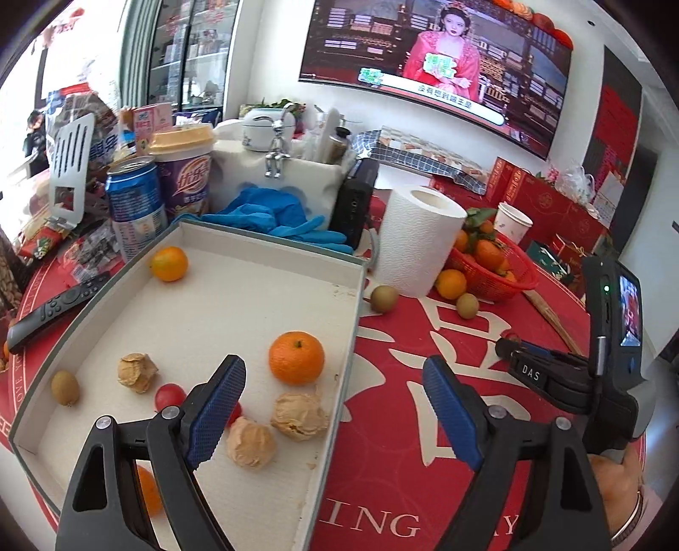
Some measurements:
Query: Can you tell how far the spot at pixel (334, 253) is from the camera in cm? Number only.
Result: 23.8
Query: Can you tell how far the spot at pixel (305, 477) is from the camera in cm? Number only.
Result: 12.4
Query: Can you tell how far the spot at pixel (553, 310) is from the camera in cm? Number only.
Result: 31.0
